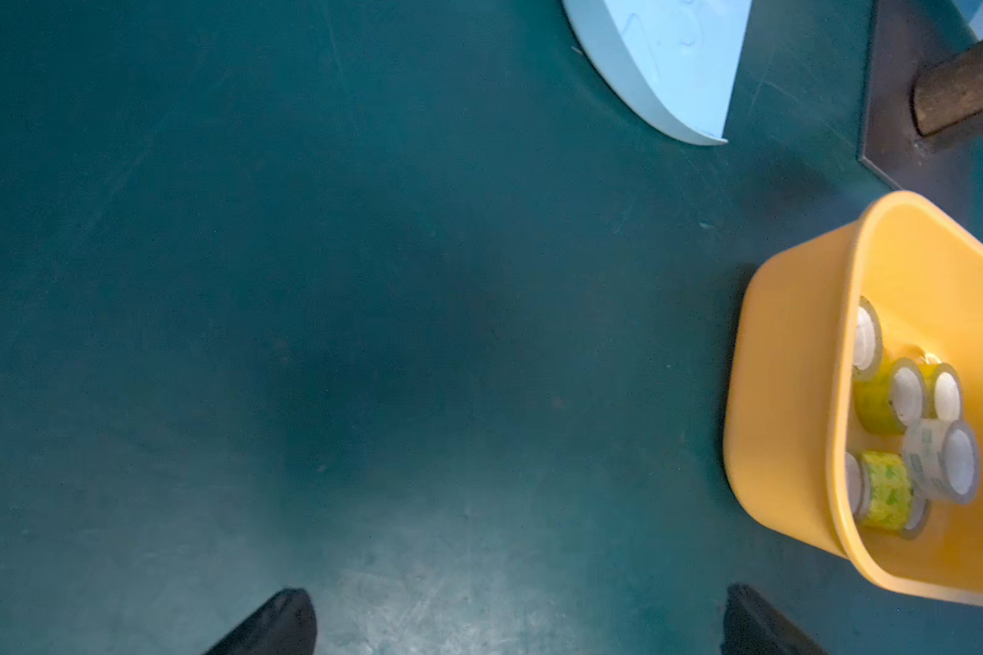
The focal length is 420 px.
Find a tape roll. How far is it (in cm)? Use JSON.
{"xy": [942, 455], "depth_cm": 22.8}
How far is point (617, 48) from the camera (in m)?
0.183
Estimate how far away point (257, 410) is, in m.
0.136
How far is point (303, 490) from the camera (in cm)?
14.0
